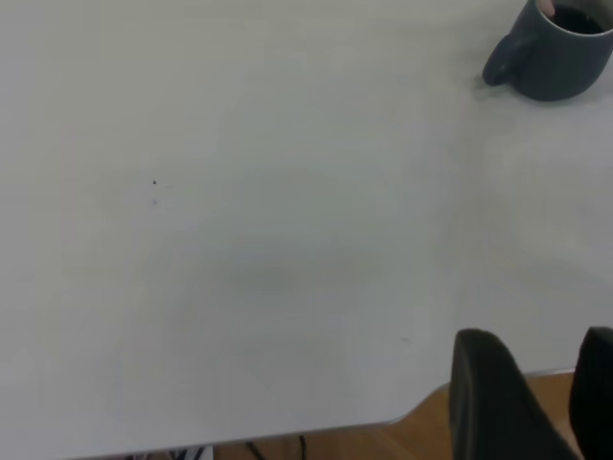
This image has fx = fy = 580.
Relative to the handle at <513, 48>, how far left/right, up/down and forward/back is the cup at <550, 57>, using the camera's directions? Measure in inches. 1.3 inches right, then 0.3 inches down, then 0.0 inches forward
is a 3 inches opening between the fingers wide enough for the handle? yes
